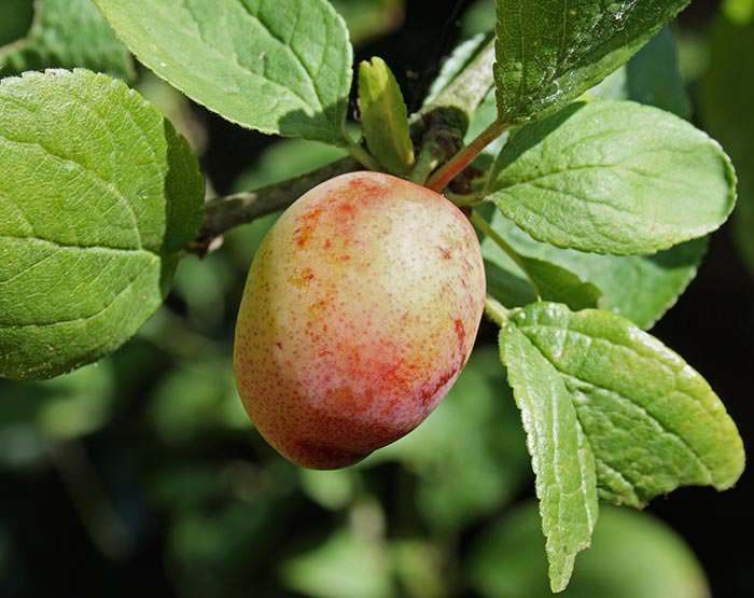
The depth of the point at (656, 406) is 27.1 cm.
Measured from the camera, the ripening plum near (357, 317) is 24.4 cm away.
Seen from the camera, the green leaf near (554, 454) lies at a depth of 26.4 cm.
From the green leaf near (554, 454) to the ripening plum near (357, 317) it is 4.3 cm.
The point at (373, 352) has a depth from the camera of 24.6 cm.
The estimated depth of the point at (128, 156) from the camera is 26.2 cm.
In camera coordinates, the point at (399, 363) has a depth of 24.8 cm.
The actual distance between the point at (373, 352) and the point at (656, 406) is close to 5.4 cm.
